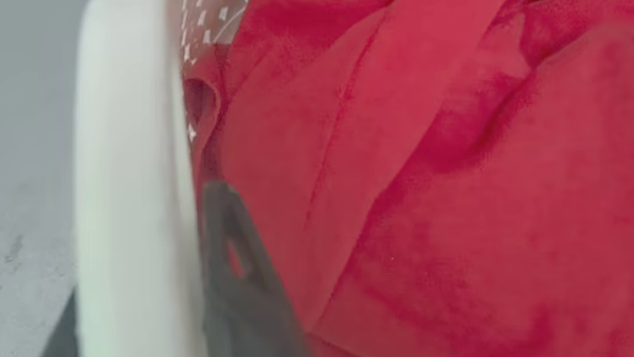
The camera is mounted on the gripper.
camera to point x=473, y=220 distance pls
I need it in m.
0.187
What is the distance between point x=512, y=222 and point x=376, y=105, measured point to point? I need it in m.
0.054
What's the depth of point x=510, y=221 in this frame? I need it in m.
0.189
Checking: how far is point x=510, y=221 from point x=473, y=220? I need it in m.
0.011
